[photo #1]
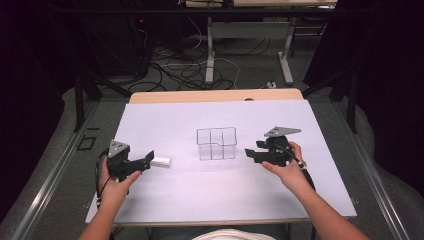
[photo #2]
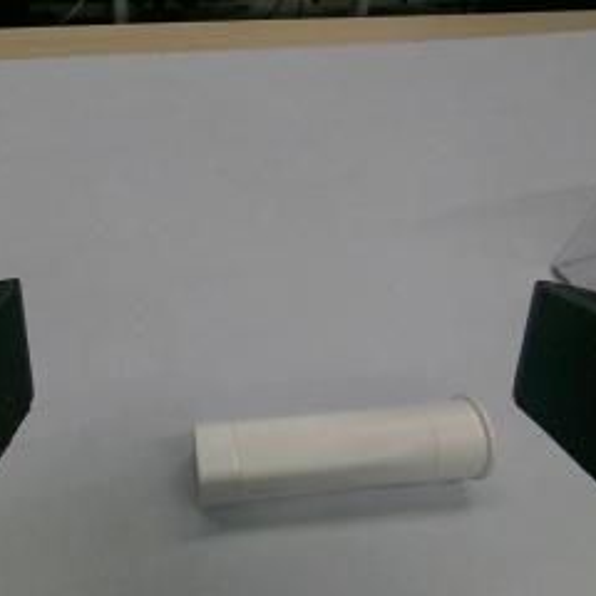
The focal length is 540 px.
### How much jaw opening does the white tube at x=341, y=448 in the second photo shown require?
about 2.3 cm

